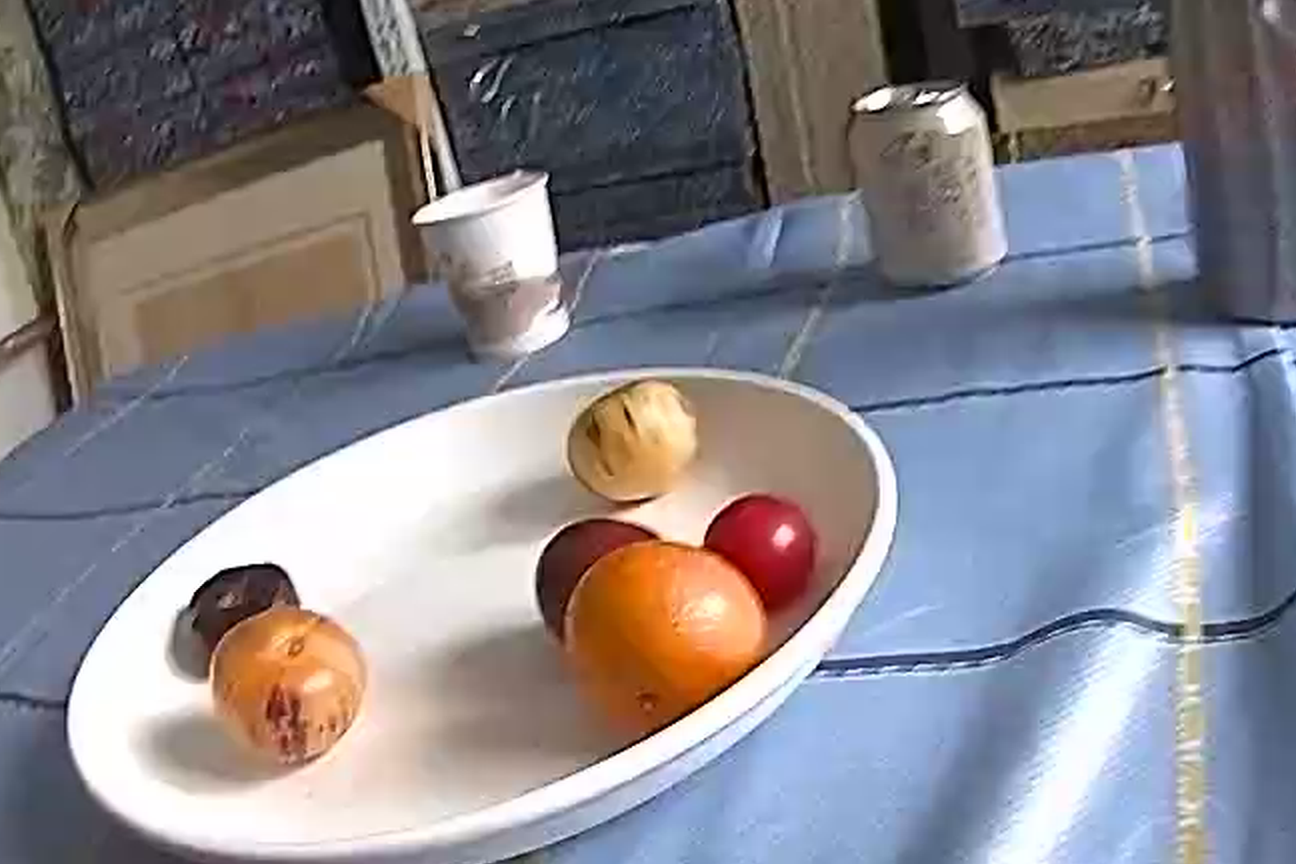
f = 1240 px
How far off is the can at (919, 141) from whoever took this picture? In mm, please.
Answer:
533
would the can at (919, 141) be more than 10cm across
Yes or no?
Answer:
No
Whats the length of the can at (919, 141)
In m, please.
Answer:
0.095
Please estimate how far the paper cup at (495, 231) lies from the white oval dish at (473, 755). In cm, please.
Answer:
36.0
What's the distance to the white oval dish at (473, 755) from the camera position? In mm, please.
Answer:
314
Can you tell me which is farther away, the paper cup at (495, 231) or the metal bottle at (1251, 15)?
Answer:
paper cup
